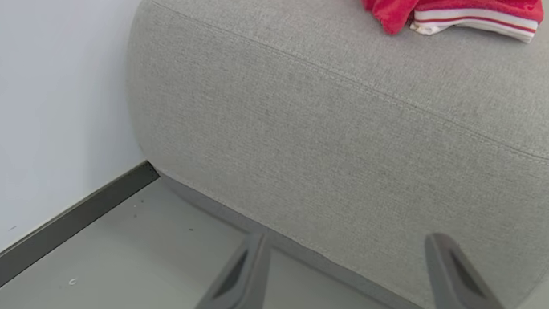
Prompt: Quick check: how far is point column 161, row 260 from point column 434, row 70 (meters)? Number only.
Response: 0.43

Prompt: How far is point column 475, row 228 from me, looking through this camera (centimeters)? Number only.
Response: 32

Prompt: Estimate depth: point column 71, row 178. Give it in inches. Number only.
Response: 22

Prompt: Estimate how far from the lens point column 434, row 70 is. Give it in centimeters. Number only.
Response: 34

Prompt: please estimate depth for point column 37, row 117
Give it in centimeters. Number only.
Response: 50

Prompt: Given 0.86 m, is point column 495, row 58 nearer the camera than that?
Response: yep

